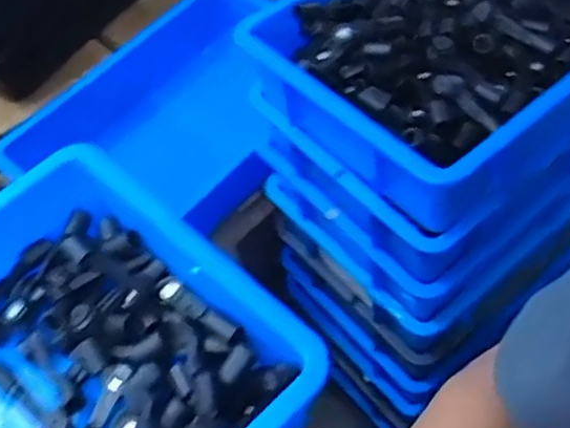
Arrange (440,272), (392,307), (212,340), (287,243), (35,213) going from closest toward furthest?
(212,340) → (35,213) → (440,272) → (392,307) → (287,243)

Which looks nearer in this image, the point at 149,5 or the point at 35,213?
the point at 35,213

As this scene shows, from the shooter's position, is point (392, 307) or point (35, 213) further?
point (392, 307)

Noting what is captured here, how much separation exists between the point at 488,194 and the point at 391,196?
0.086 m

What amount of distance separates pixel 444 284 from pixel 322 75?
227 mm

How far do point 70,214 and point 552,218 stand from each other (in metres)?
0.515

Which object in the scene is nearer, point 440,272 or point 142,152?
point 440,272

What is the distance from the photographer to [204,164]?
105.3cm

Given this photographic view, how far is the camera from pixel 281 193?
811 millimetres

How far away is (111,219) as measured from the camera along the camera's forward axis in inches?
22.04

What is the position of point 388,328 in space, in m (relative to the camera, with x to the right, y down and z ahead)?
(0.117, 0.128, 0.796)

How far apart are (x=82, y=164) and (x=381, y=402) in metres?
0.635

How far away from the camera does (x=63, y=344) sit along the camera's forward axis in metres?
0.515

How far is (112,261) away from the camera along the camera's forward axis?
1.721ft

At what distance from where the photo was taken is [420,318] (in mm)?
734

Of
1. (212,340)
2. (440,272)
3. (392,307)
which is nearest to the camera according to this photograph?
(212,340)

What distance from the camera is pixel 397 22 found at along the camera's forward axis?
2.100ft

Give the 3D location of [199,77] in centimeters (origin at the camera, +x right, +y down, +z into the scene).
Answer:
(-12.4, -20.0, 102.6)

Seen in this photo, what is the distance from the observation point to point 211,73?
1025 mm

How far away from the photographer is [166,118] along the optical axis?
1037mm

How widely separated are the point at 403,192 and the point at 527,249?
0.811 ft

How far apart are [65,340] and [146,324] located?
0.190 feet

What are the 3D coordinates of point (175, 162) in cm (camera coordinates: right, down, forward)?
(-16.2, -7.7, 105.0)
